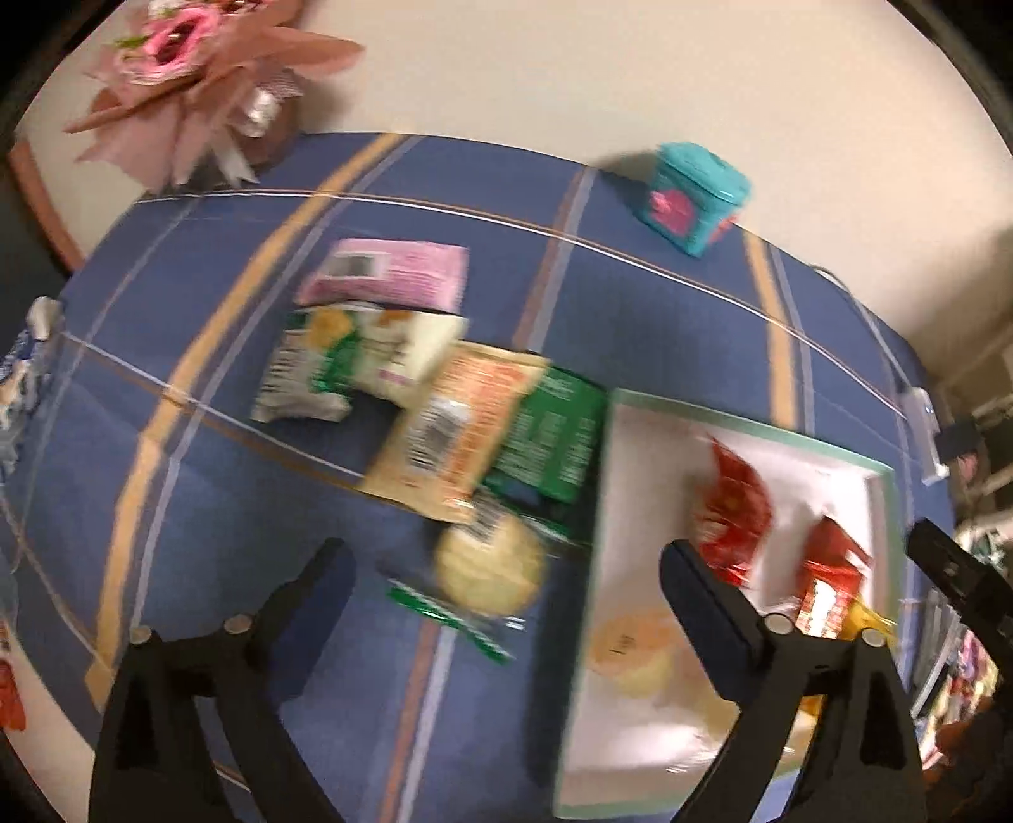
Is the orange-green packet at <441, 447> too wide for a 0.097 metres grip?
No.
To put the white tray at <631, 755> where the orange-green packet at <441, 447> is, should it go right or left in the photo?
Left.
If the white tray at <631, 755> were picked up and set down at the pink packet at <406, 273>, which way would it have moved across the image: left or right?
Left.
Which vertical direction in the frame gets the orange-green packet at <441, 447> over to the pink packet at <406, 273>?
Up.
